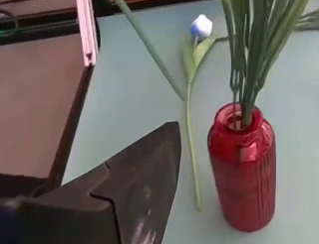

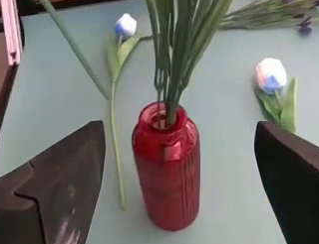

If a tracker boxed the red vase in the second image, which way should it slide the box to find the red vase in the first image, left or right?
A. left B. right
B. right
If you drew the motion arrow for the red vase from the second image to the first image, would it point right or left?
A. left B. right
B. right
